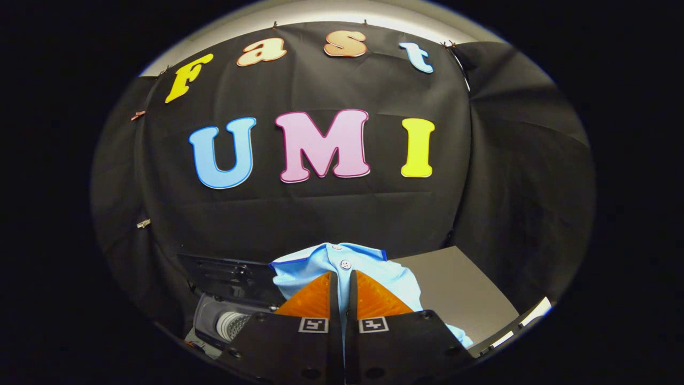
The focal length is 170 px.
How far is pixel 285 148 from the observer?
24.79 inches

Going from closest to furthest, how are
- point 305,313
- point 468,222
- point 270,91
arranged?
point 305,313 < point 270,91 < point 468,222

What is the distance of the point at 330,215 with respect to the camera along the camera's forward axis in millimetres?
746

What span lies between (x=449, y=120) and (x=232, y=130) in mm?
977

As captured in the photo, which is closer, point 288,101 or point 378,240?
point 288,101

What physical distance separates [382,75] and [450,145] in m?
0.494

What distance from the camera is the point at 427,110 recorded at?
645mm

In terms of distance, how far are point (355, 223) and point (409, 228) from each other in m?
0.285

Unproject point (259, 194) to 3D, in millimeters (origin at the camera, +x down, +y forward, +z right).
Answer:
(-25, 666, -363)

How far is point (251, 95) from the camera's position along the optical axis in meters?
0.521

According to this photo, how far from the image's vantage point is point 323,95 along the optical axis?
577mm

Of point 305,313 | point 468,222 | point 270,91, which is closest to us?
point 305,313

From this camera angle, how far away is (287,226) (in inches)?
28.79

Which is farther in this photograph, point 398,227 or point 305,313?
point 398,227

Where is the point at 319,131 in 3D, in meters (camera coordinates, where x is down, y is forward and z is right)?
(-0.304, 0.628, -0.107)

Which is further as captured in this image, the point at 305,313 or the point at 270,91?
the point at 270,91

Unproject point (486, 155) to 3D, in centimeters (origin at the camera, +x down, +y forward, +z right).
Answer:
(-23.6, 60.6, 65.5)

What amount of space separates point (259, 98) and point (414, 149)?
70.5 cm

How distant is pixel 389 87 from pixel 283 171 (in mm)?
614

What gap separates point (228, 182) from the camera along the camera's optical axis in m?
0.618

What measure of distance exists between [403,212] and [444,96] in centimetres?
70.8

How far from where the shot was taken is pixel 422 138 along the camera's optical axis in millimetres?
680

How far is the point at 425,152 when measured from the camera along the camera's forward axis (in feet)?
2.314
